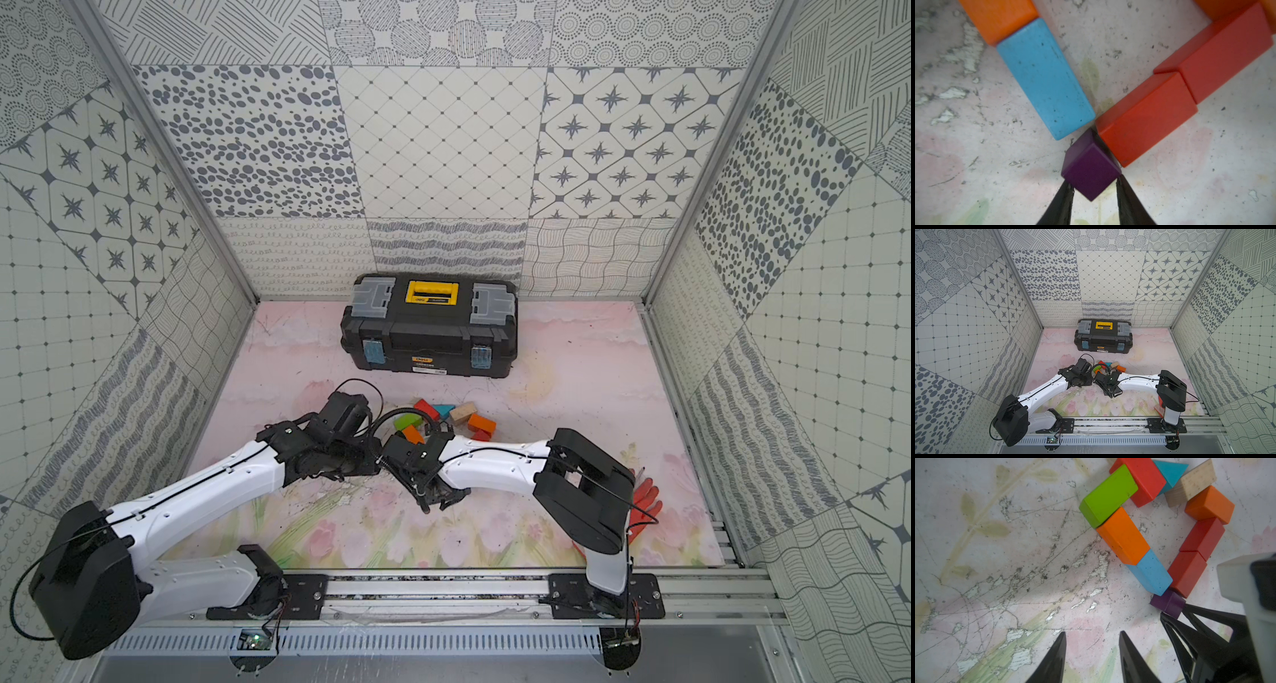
[INFO] measured depth of the heart at (1124, 535): 143 millimetres
[INFO] left or right the triangle at (1168, 472): Right
[INFO] TCP lateral offset to the heart at (1124, 535): Right by 35 millimetres
[INFO] tool tip to the triangle at (1168, 472) along axis: 122 millimetres
